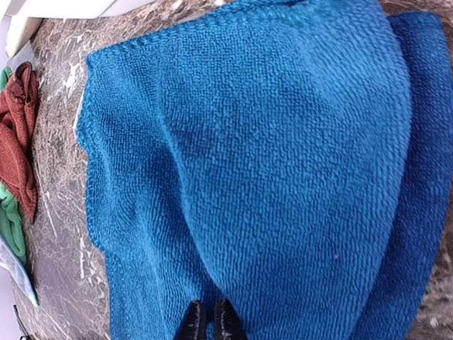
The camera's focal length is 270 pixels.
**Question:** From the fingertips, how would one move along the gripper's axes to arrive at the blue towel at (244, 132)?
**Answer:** Estimate: 0.011 m right, 0.063 m up and 0.023 m forward.

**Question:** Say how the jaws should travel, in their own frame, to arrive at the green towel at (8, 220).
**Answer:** The fingertips will meet the green towel at (8, 220) after a gripper-frame move of 0.291 m left, 0.102 m down and 0.185 m forward.

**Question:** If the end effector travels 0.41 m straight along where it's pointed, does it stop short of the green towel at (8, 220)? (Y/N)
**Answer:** N.

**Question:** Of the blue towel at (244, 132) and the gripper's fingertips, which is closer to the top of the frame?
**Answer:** The blue towel at (244, 132) is nearer the top of the frame than the gripper's fingertips.

